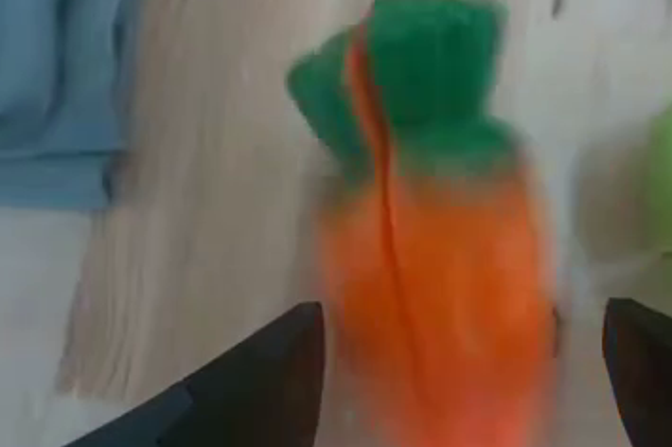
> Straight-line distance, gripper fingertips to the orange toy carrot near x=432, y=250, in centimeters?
1.9 centimeters
